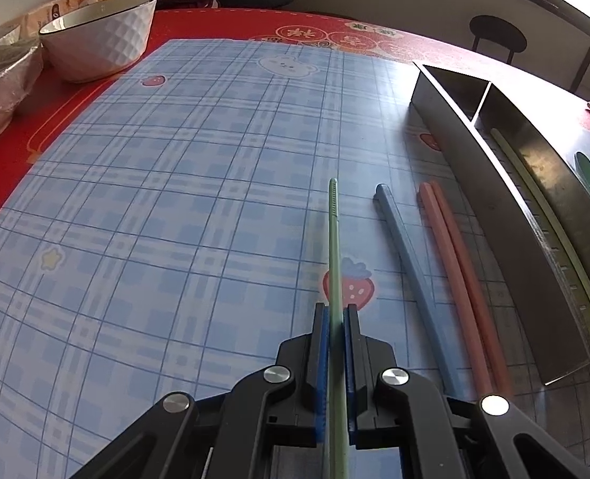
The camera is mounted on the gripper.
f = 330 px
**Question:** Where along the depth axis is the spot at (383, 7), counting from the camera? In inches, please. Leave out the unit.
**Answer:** 38.2

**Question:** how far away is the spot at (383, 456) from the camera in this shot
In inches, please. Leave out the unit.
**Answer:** 4.0

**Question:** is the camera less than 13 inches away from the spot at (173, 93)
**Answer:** yes

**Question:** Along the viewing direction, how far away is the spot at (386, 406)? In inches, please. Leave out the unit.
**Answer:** 2.6

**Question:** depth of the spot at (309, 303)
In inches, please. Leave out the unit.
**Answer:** 5.7

